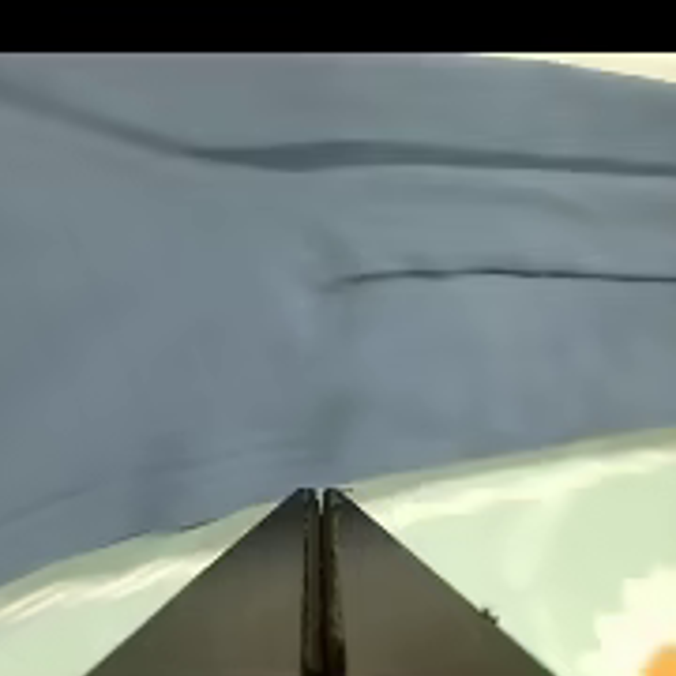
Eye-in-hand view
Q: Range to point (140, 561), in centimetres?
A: Close to 30.8 cm.
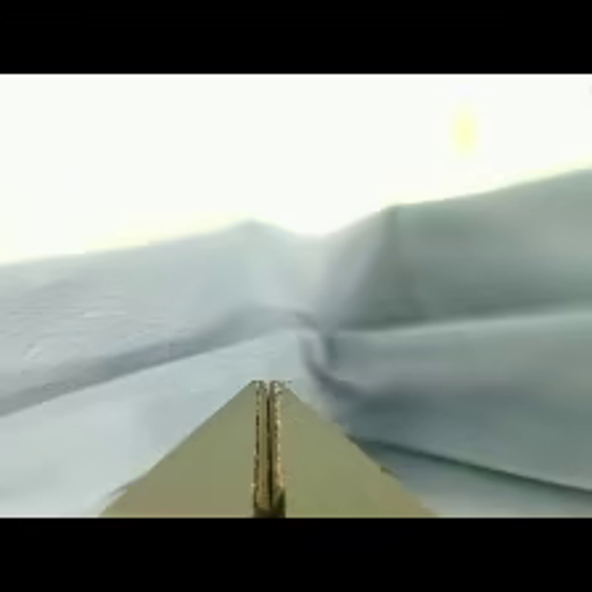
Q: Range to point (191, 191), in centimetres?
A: Close to 25.5 cm.
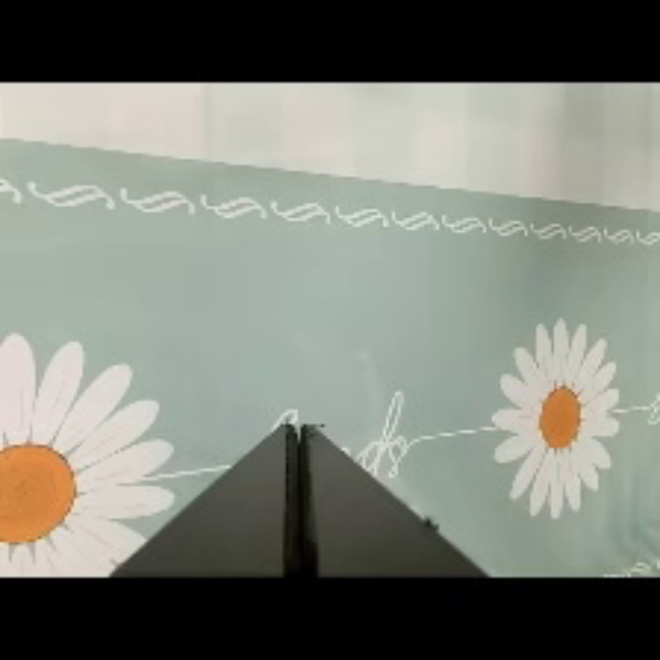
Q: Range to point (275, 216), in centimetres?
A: Close to 32.5 cm.
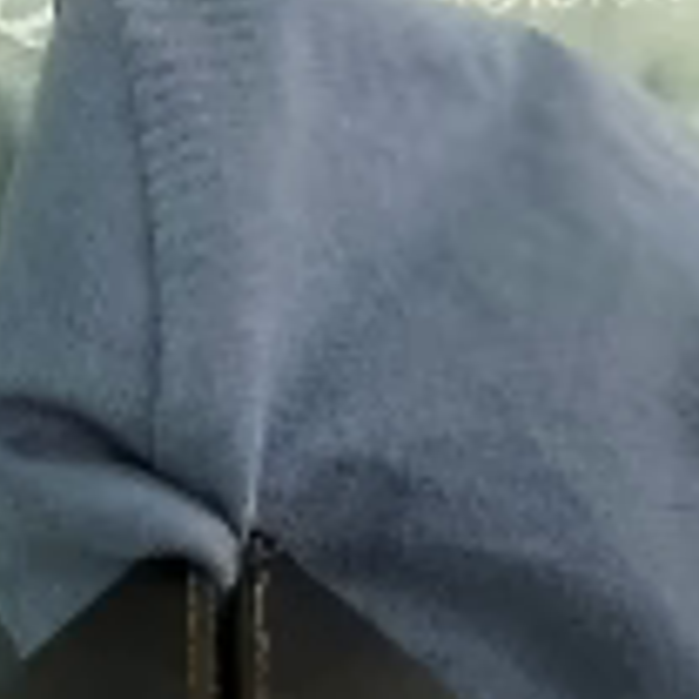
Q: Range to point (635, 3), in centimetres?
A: Close to 41.4 cm.
